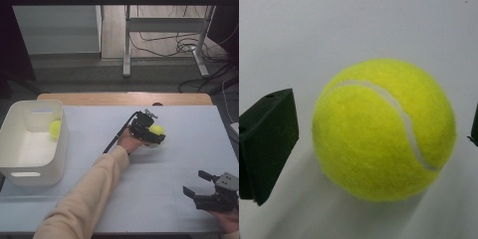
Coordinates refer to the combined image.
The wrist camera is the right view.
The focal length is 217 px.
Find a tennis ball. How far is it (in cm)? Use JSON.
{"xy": [383, 131], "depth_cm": 7.4}
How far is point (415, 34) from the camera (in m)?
0.181
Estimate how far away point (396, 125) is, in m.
0.074
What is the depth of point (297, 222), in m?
0.111
